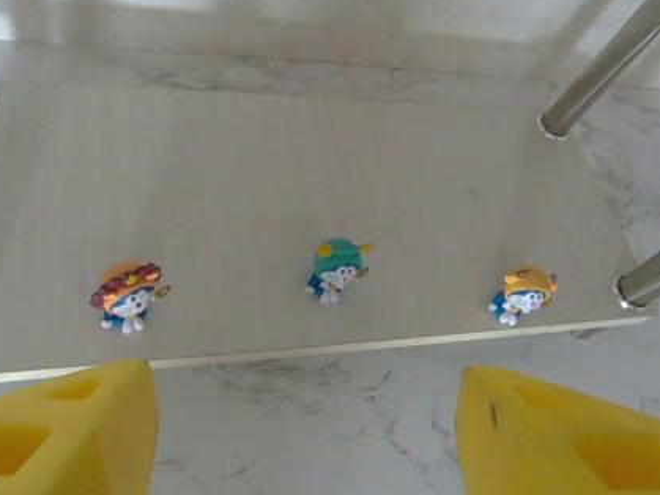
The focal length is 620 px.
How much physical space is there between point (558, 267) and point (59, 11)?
43.8 centimetres

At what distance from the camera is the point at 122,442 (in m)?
0.081

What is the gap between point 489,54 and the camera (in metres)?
0.629

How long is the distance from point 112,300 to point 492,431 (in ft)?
0.863

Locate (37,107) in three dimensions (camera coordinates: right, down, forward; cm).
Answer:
(-19.3, -9.2, 39.2)

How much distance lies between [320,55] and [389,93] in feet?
0.253

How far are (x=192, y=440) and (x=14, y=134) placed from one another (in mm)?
223

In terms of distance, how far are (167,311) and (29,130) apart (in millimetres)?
152

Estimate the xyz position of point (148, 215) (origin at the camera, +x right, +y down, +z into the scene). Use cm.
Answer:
(-11.3, -2.0, 38.1)

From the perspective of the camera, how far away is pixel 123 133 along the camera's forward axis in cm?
40.4

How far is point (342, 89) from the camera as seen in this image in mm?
580

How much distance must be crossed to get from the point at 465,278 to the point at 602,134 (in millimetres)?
341

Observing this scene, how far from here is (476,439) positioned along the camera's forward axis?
0.089 metres

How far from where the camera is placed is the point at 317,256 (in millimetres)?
367

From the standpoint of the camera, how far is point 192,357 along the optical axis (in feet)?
1.144

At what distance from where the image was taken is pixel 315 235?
1.356ft

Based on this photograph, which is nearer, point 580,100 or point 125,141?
point 125,141

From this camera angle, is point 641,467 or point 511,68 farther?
point 511,68

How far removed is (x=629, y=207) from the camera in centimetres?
62.8

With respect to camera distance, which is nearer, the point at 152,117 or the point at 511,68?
the point at 152,117

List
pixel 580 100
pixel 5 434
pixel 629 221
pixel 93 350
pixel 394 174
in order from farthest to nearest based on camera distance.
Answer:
pixel 629 221 > pixel 580 100 > pixel 394 174 > pixel 93 350 > pixel 5 434

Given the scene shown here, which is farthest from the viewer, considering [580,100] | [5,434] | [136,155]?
[580,100]

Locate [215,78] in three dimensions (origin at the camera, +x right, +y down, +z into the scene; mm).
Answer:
(-102, -151, 536)
